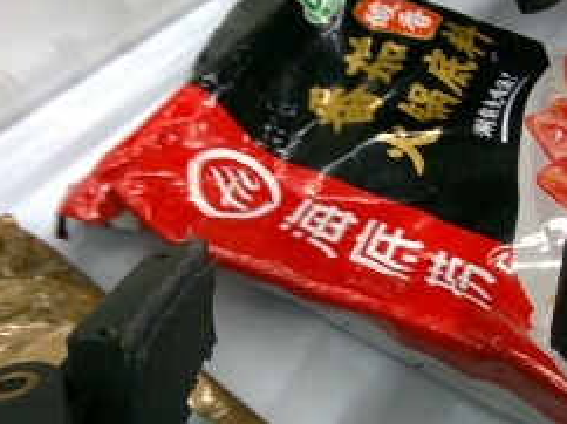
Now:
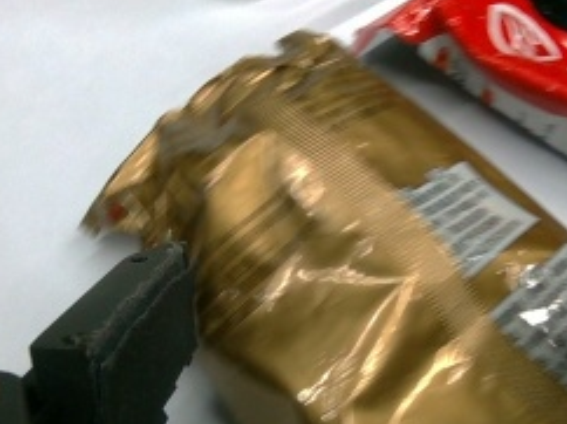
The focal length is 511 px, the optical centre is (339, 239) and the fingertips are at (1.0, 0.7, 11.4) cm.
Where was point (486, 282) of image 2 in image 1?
out of view
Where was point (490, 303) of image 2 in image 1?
out of view
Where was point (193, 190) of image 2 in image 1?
out of view
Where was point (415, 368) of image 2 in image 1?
out of view
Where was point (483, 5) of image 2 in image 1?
[181, 163]
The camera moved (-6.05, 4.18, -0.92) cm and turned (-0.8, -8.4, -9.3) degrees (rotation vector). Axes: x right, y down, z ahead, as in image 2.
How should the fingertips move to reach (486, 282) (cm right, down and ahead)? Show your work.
Match in image 1: out of view, so can't triangulate
Estimated depth ≈ 10.3 cm
Right of the camera = (x − centre x) × depth / focal length = (486 − 339) × 10.3 / 511 = 3.0 cm
Down from the camera = (y − centre y) × depth / focal length = (282 − 239) × 10.3 / 511 = 0.9 cm
Offset = (right, down, depth) − fingertips = (3.0, 0.9, 10.3) − (1.0, 0.7, 11.4) = (2.0, 0.2, -1.1) cm
Between the fingers? maybe
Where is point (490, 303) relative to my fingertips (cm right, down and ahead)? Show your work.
Match in image 1: out of view, so can't triangulate
Estimated depth ≈ 10.2 cm
Right of the camera = (x − centre x) × depth / focal length = (490 − 339) × 10.2 / 511 = 3.0 cm
Down from the camera = (y − centre y) × depth / focal length = (303 − 239) × 10.2 / 511 = 1.3 cm
Offset = (right, down, depth) − fingertips = (3.0, 1.3, 10.2) − (1.0, 0.7, 11.4) = (2.0, 0.6, -1.2) cm
Between the fingers? maybe
